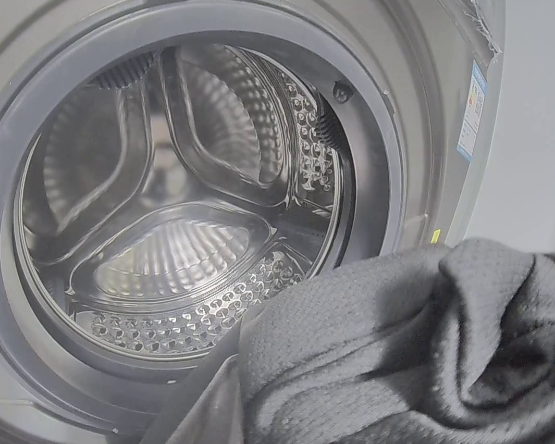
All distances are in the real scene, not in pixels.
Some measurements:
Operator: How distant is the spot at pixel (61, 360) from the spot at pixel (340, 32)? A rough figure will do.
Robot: ~29 centimeters
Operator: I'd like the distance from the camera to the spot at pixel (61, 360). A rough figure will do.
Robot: ~14 centimeters
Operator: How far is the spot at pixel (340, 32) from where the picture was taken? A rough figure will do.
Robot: ~16 centimeters
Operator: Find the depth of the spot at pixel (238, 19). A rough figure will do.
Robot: ~12 centimeters
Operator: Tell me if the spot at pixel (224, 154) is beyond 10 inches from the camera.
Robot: yes
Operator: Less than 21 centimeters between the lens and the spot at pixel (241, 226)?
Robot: no
